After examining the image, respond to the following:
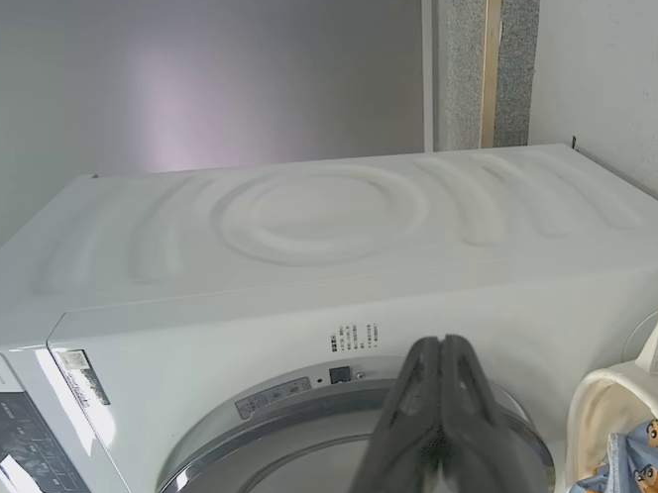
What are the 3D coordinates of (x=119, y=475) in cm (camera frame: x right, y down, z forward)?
(-21.1, 23.5, 53.4)

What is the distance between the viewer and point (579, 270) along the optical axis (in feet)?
1.480

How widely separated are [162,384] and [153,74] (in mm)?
937

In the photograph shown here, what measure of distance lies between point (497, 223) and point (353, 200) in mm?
189

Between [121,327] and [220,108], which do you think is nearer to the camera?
[121,327]

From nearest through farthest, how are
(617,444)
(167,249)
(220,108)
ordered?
(617,444)
(167,249)
(220,108)

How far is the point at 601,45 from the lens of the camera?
72.0 centimetres

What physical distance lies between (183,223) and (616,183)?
57.6 centimetres

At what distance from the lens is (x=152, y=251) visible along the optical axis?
56.2cm

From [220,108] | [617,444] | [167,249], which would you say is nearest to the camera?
[617,444]

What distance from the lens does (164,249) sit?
56.2cm

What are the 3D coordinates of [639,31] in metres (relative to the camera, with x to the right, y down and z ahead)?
(0.430, -0.308, 0.624)

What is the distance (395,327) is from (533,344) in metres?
0.155

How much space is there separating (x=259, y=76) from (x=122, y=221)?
2.314 feet

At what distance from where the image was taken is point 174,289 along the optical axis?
49.1 cm

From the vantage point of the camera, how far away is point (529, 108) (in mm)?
981

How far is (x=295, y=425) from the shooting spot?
1.450 feet

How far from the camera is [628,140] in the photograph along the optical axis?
2.174 feet

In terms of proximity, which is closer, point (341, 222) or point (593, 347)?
point (593, 347)

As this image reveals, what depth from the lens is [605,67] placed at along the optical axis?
0.711 meters

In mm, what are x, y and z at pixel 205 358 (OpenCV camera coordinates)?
(-109, 102, 465)

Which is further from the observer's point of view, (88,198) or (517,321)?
(88,198)

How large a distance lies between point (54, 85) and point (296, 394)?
3.496ft
